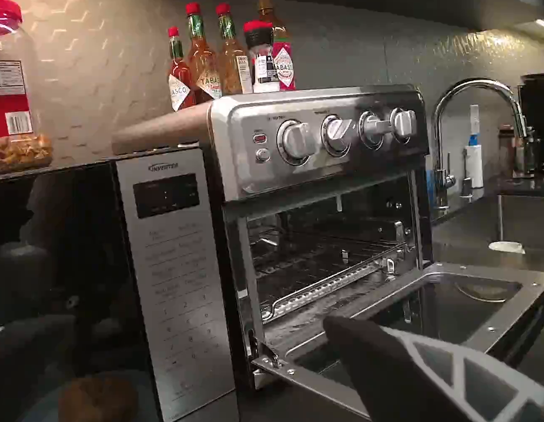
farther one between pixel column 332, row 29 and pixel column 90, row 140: pixel column 332, row 29
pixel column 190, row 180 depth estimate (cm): 35.8
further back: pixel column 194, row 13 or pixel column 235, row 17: pixel column 235, row 17
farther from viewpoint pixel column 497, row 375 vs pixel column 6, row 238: pixel column 6, row 238
